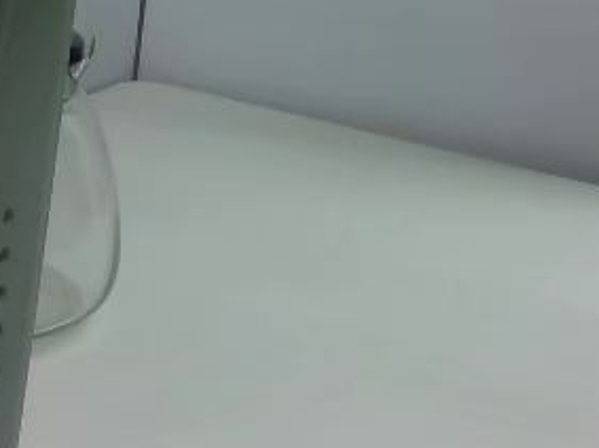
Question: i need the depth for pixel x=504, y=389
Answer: I'd say 53.5 cm.

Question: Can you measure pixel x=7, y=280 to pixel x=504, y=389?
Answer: Around 27.7 cm, point to point.

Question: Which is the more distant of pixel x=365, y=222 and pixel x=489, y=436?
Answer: It's pixel x=365, y=222.

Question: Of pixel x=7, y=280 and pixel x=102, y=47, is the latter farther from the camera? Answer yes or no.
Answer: Yes.

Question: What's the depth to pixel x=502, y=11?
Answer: Pixel x=502, y=11 sits about 86.3 cm away.

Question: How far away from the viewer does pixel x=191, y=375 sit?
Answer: 50.4 cm.

